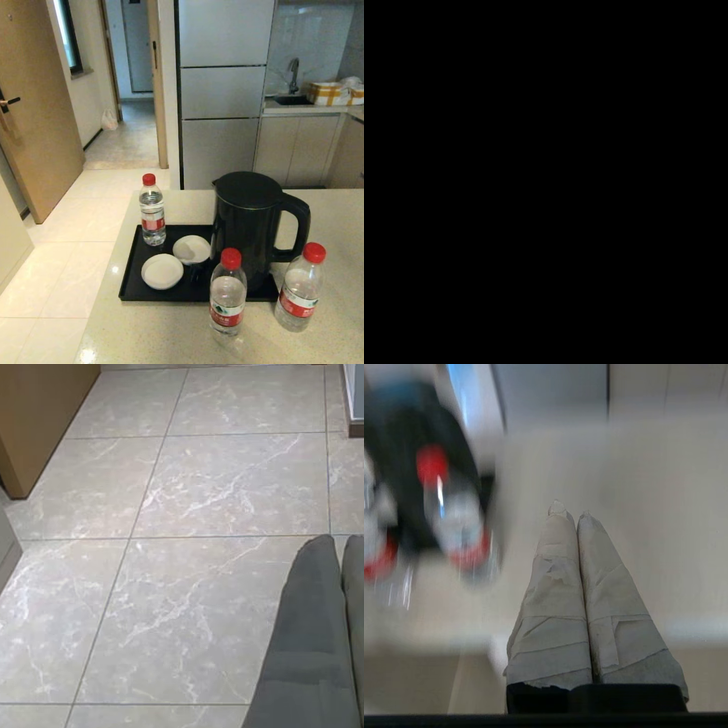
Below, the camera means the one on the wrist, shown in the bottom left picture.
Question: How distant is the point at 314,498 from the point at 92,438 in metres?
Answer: approx. 0.98 metres

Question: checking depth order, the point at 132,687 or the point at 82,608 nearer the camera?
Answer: the point at 132,687

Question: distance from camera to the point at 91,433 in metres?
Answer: approx. 2.57 metres

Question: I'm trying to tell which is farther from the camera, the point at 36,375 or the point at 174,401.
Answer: the point at 174,401

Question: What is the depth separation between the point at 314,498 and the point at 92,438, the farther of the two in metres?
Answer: approx. 0.54 metres

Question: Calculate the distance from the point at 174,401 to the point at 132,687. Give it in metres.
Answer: approx. 1.57 metres

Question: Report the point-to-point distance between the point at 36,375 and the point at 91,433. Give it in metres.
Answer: approx. 0.33 metres

